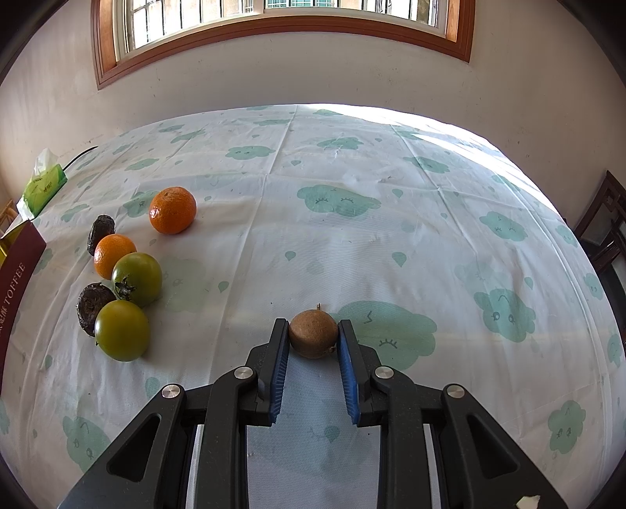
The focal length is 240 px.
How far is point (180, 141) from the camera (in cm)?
32.3
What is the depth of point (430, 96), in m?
0.629
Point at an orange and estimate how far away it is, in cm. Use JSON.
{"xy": [172, 207], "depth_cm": 15.9}
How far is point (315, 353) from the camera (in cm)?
10.7
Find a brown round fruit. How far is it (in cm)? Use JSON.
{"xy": [313, 331], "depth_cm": 10.6}
